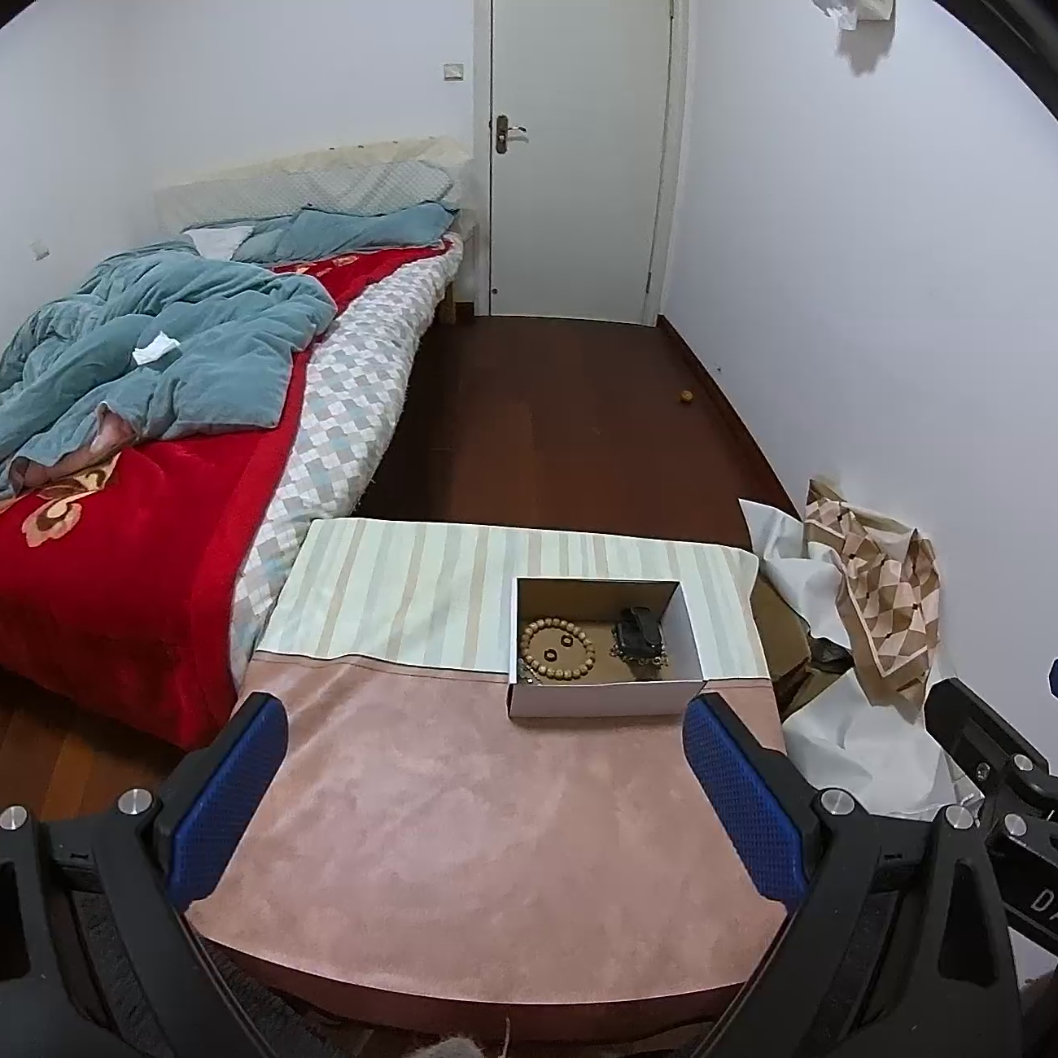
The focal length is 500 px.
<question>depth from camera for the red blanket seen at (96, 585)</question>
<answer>48.8 cm</answer>
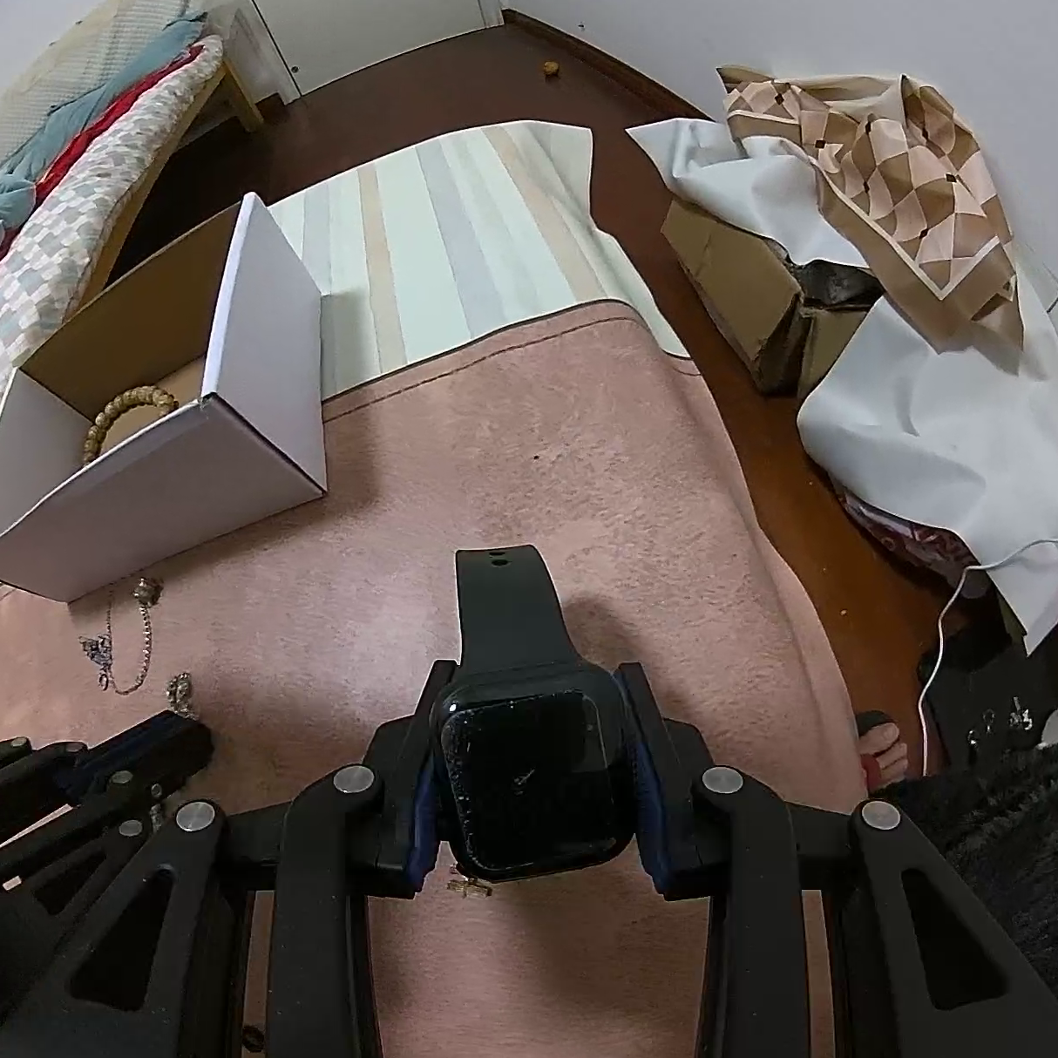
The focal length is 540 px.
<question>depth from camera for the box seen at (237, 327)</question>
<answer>13.9 cm</answer>
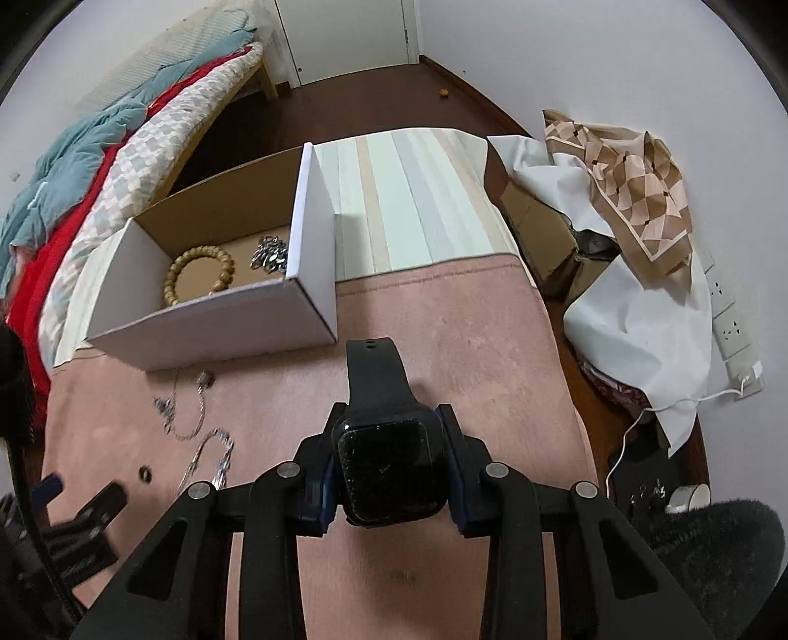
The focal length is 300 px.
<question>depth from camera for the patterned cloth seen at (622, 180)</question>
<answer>42.2 cm</answer>
